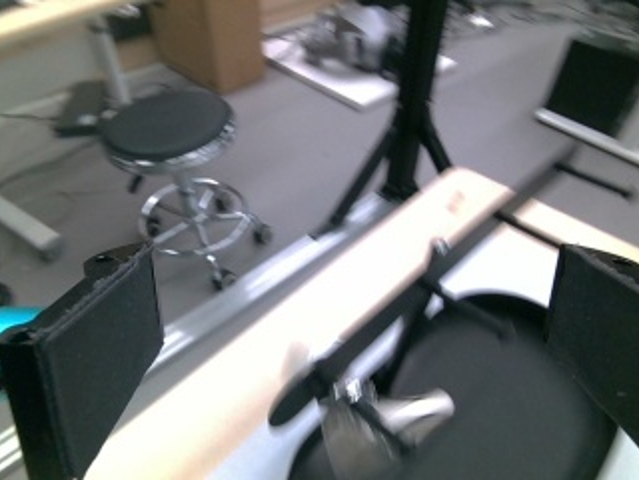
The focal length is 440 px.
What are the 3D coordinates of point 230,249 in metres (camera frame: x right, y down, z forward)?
(-0.274, 0.028, 1.329)

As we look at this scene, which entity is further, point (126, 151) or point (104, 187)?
point (104, 187)

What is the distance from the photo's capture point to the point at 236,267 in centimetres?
127.9

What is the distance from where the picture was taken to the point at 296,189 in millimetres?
1547

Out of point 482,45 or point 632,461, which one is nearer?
point 632,461

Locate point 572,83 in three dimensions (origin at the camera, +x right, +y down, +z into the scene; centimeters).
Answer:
(103.7, -64.4, 179.3)

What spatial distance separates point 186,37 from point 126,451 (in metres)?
2.050

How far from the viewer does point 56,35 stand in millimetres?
1458

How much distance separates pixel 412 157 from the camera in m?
1.377

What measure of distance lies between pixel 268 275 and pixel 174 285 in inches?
10.54

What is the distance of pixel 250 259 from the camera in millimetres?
1304

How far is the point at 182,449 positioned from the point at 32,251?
1243 millimetres

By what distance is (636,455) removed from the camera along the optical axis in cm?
32.2

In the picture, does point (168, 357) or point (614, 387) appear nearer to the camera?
point (614, 387)

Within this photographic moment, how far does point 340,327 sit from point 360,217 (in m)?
1.021

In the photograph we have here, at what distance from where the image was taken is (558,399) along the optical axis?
13.67 inches

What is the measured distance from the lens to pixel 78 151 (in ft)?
5.510
